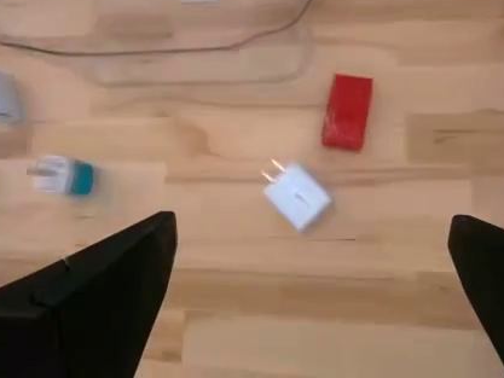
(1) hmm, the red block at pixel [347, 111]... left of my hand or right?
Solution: right
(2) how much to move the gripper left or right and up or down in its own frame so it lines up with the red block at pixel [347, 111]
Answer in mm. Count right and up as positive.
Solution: 49, -23
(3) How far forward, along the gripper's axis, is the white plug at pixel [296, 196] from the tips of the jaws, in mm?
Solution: 200
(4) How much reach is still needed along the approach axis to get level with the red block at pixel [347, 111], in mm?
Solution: 239
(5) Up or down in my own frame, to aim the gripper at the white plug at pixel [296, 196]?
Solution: down
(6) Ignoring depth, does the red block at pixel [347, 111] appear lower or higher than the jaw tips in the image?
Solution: higher
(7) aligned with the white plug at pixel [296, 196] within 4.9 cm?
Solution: no
